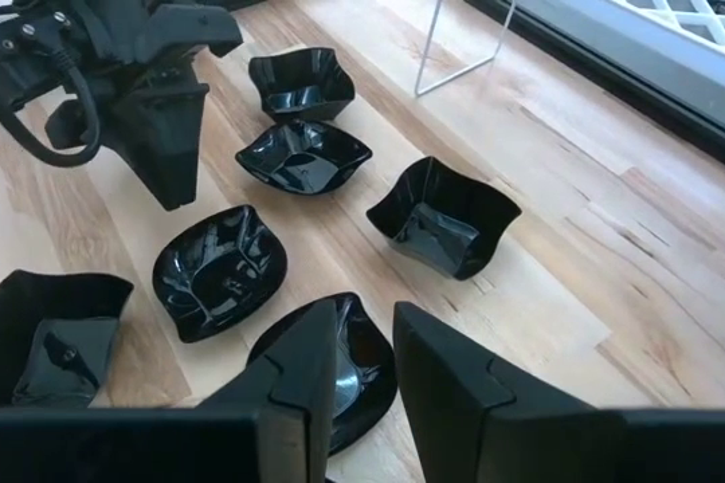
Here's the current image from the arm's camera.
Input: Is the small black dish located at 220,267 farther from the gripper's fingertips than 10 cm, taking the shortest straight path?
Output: yep
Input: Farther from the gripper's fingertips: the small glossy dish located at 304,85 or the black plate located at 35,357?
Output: small glossy dish
